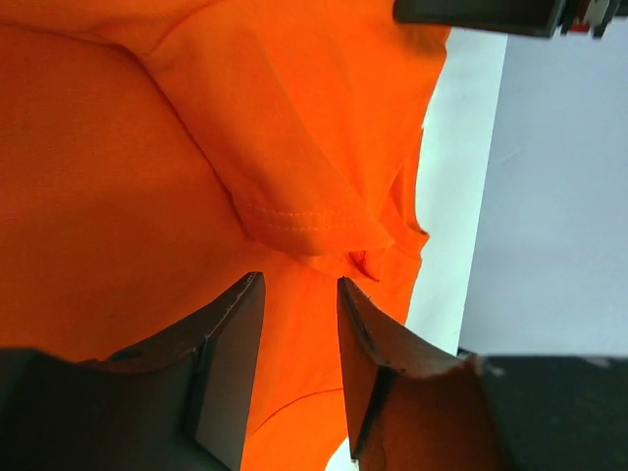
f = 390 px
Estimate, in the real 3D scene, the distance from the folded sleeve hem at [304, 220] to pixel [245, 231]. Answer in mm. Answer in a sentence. The distance of the folded sleeve hem at [304, 220] from pixel [245, 231] is about 29 mm.
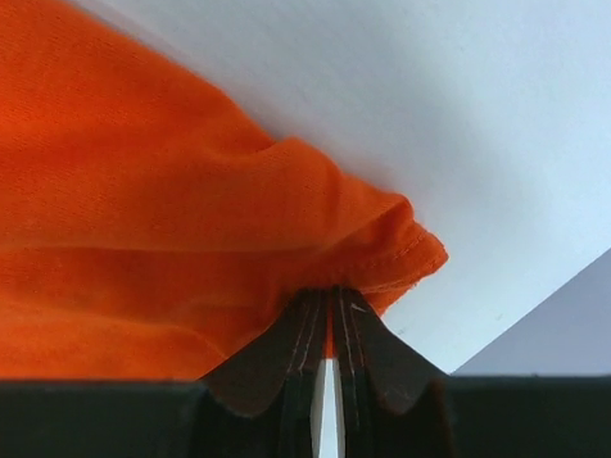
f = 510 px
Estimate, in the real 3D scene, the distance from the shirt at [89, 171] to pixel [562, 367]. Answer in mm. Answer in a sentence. The distance of the shirt at [89, 171] from pixel [562, 367] is about 253 mm.
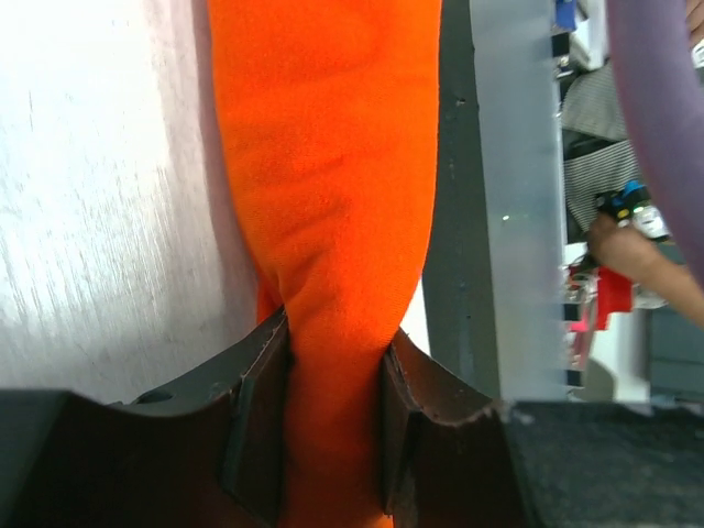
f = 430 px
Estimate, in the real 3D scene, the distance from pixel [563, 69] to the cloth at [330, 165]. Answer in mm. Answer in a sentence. The distance of pixel [563, 69] from the cloth at [330, 165] is about 773 mm.
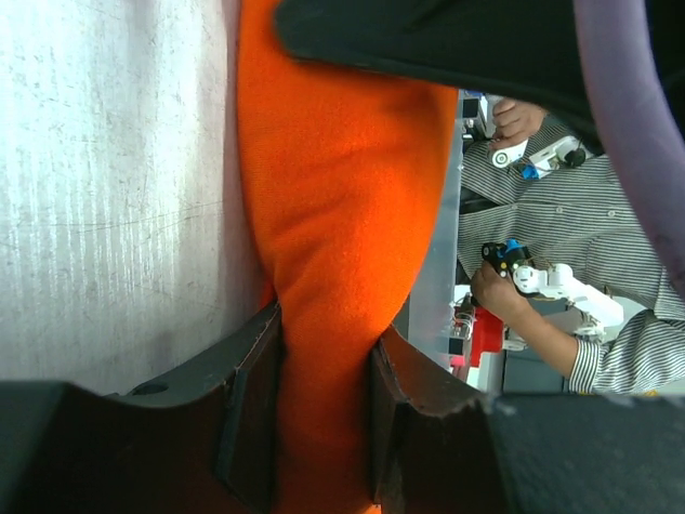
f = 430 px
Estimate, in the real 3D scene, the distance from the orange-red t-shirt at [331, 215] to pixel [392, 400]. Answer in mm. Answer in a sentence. The distance of the orange-red t-shirt at [331, 215] from pixel [392, 400] is about 57 mm.
